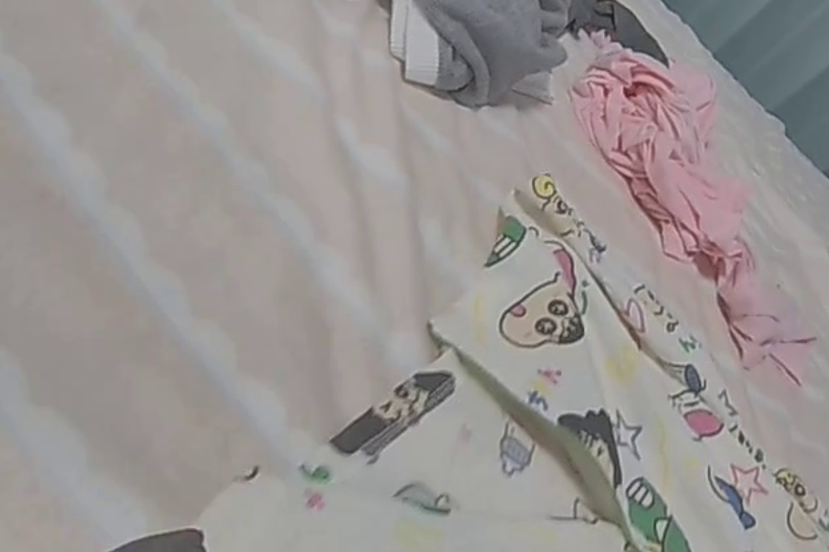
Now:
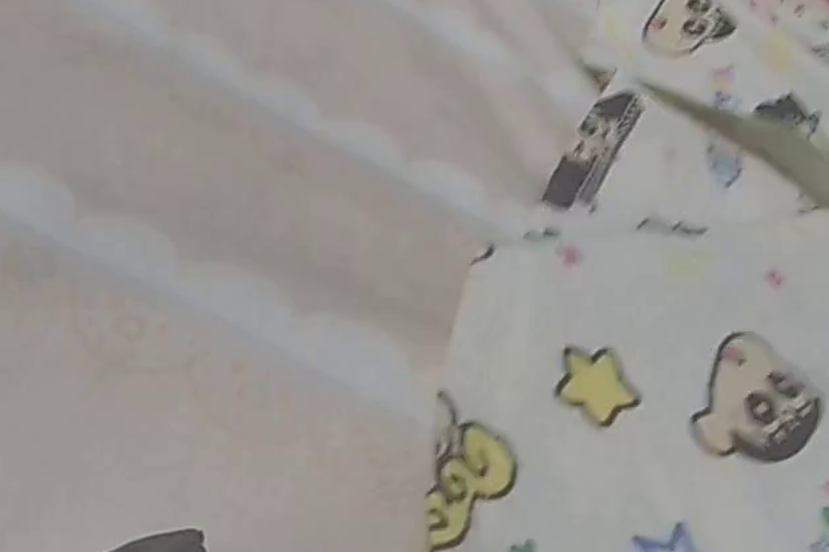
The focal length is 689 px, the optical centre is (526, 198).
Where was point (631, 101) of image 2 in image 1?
[447, 380]
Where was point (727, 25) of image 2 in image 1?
[577, 332]
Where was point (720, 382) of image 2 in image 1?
out of view
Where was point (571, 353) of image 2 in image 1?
out of view
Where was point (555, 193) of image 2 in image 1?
[345, 439]
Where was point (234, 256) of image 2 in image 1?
[68, 406]
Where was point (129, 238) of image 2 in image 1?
[1, 365]
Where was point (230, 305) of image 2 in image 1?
[49, 442]
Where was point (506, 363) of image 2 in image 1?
out of view
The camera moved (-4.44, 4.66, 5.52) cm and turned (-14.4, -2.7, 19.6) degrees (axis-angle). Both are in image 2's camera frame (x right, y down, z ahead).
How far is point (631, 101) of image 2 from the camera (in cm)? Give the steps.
Match in image 1: (447, 380)
Lens distortion: small
Corrected for the turn = (447, 380) rotated by (14.4, 2.7, -19.6) degrees = (516, 215)
Disparity in x = 516 - 631 = -115 px
Pixels from centre = 516 - 526 = -10 px
Depth = (focal length * move right - pixels from centre * move ahead) / disparity = (689 * (-4.44) - (-10) * 5.52) / (-115) = (-3059.16 - (-55.2)) / (-115) = -3003.96 / (-115) = 26.1 cm
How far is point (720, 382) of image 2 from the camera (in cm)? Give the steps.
Match in image 1: out of view, so can't triangulate
Depth ≈ 18.2 cm
